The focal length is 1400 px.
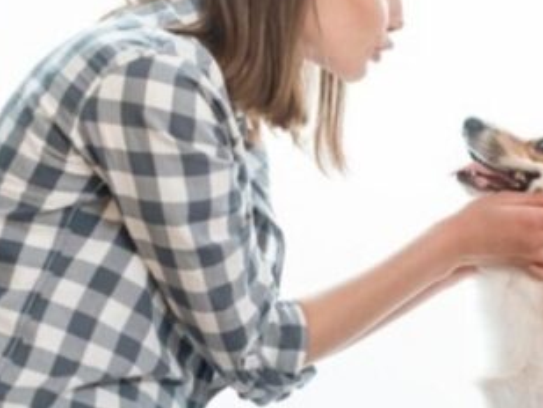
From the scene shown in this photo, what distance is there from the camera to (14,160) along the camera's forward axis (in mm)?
1404

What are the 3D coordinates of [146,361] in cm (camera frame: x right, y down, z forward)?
(-12, 15, 139)

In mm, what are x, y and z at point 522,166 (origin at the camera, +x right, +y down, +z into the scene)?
(279, -42, 1550)

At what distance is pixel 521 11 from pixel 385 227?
37 centimetres

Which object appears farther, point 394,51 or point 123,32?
point 394,51

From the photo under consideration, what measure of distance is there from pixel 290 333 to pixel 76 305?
227 mm

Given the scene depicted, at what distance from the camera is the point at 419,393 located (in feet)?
6.81

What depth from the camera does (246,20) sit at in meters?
1.45

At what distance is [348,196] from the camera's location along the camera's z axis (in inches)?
81.2

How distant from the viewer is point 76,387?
1361 millimetres

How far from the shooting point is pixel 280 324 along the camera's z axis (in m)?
1.45

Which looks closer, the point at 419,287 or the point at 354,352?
the point at 419,287

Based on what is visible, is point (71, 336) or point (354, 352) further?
point (354, 352)

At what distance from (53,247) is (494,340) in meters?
0.49

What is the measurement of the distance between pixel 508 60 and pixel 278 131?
1.80 ft

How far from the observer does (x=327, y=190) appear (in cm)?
207

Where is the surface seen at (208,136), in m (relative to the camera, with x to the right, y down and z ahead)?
(-0.06, -0.06, 1.34)

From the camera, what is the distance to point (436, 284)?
5.14 feet

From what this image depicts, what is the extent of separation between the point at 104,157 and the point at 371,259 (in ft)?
2.63

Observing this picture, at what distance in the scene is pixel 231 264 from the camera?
136 cm

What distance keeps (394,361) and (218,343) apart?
73 centimetres
